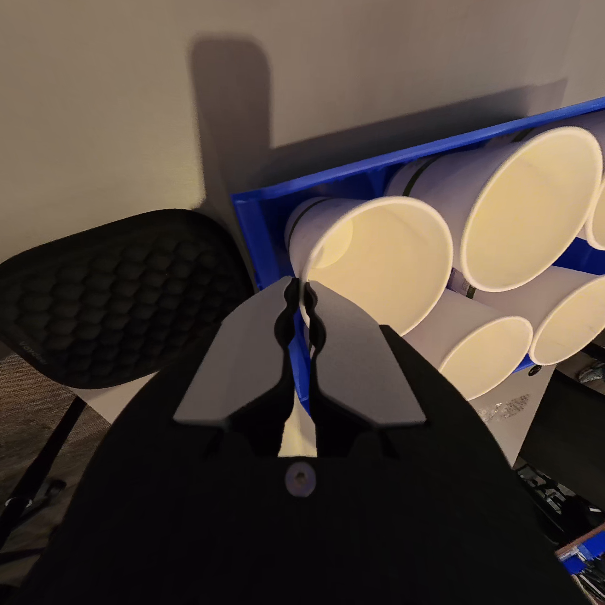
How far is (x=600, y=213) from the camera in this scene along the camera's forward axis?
16.8 cm

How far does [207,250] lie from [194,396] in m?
0.147

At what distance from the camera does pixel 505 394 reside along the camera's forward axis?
0.569m

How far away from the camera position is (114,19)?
0.456 feet

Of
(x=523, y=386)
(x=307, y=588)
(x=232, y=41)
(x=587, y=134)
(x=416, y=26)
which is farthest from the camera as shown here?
(x=523, y=386)

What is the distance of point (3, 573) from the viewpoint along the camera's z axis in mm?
1354

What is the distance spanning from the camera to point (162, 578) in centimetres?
3.7

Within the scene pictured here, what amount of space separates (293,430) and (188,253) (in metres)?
0.289

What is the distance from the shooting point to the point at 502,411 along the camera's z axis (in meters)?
0.609

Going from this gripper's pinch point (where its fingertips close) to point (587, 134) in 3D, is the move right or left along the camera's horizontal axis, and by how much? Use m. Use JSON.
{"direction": "right", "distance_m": 0.142}

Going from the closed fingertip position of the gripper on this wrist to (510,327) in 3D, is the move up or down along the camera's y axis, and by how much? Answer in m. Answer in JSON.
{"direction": "down", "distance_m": 0.029}

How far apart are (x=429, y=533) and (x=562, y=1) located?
358 mm

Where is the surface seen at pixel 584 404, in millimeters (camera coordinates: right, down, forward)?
(792, 285, 712)

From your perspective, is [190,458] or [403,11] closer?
[190,458]

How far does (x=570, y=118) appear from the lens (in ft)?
0.554

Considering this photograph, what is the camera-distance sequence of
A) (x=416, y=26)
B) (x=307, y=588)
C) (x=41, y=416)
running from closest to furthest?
(x=307, y=588)
(x=416, y=26)
(x=41, y=416)

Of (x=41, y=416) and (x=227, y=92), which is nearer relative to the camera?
(x=227, y=92)

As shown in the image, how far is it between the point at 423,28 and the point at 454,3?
0.083ft

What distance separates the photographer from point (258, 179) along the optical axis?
0.646 feet

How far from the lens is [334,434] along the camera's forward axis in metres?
0.073

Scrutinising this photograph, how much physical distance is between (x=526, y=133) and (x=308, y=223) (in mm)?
135

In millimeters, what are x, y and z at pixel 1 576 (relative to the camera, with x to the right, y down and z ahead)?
(-1615, 1469, 1360)

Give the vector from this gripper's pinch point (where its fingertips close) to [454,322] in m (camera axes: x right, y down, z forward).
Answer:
(0.117, 0.025, 0.052)

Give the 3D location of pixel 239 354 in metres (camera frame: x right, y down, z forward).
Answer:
(-0.020, 0.017, 0.081)

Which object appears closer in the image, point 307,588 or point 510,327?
point 307,588

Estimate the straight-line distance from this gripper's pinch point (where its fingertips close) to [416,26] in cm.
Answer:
20.3

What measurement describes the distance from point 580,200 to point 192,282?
0.261 metres
